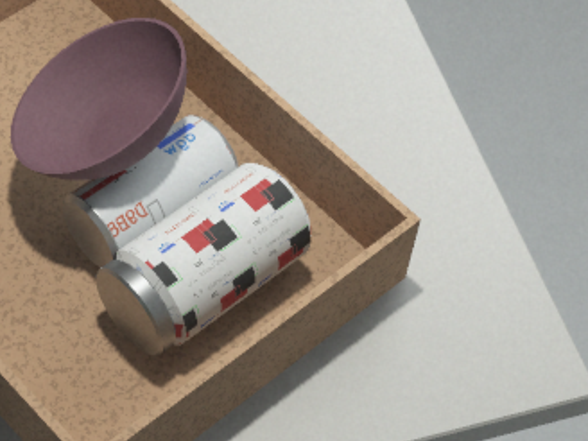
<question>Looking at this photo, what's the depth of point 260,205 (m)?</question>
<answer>1.043 metres</answer>
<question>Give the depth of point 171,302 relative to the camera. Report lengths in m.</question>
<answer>1.003 metres</answer>
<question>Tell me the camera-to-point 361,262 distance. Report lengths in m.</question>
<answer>1.029 metres</answer>
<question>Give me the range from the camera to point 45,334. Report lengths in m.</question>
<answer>1.058 metres</answer>
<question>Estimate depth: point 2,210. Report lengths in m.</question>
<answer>1.118 metres</answer>
